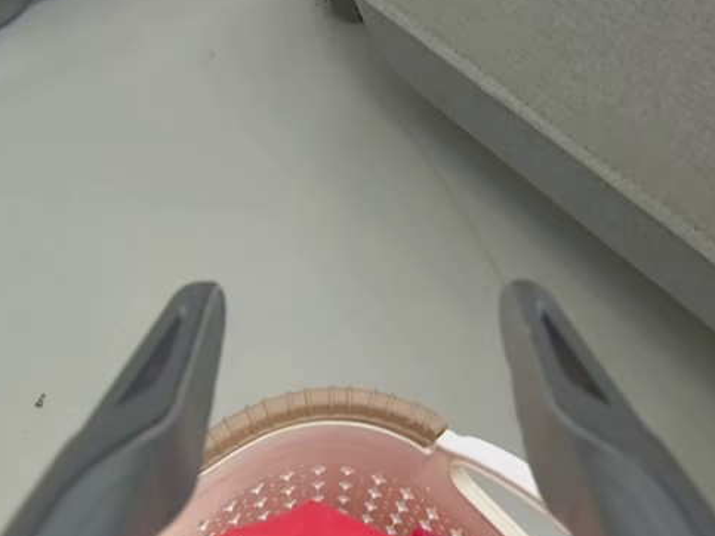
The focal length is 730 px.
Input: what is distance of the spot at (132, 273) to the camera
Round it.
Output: 48 cm
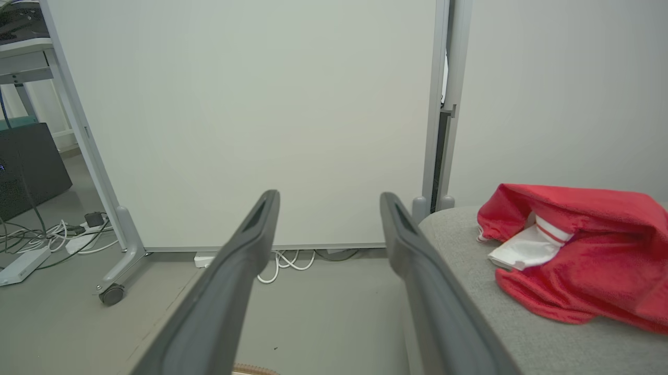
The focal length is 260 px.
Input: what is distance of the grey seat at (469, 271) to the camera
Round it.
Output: 32 cm
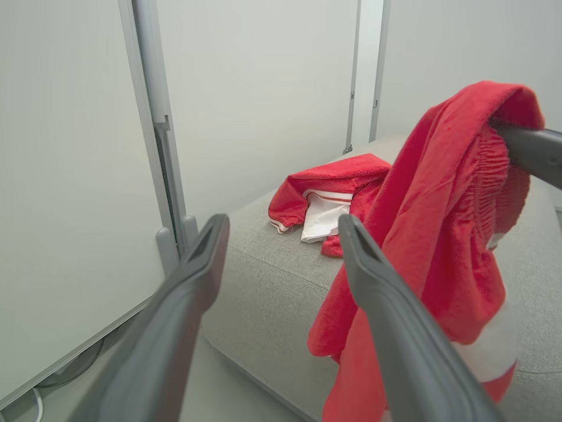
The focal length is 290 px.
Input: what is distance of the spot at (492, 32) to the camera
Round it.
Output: 92 cm
